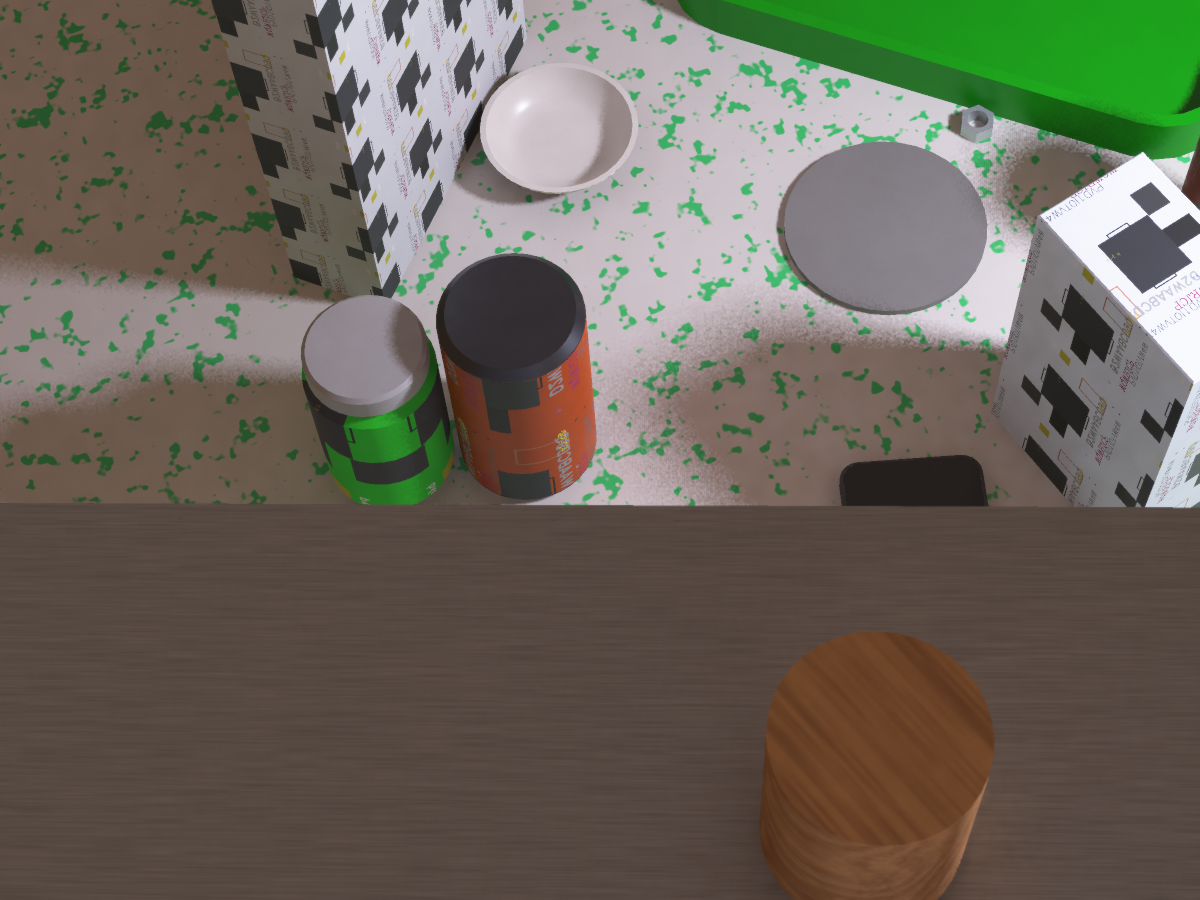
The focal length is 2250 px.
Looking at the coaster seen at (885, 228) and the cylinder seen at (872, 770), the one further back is the coaster.
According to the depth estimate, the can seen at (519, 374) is 96.8 cm from the camera.
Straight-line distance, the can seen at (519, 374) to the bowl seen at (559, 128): 24.3 cm.
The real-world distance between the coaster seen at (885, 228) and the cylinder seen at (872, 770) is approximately 72.5 cm.
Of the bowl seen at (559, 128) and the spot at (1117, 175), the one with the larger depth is the bowl seen at (559, 128).
